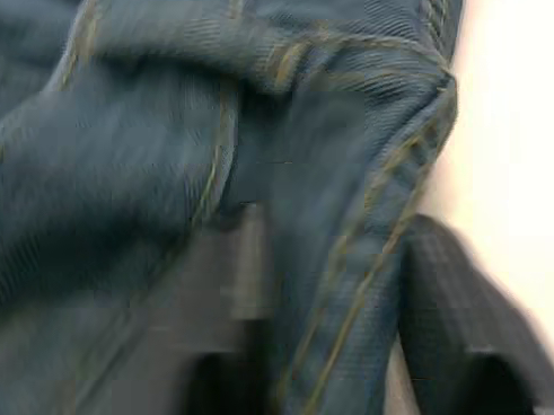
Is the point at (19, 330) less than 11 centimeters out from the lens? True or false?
True
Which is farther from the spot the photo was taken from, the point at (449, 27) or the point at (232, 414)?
The point at (449, 27) sits farther back.
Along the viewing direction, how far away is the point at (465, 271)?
7.1 centimeters, roughly.
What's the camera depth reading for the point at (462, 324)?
That's 6.3 centimeters.
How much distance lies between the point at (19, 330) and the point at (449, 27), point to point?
It's about 13.3 centimeters.
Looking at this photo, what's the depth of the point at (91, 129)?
It's 8.6 centimeters away.
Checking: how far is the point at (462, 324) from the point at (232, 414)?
Around 3.6 centimeters, point to point.
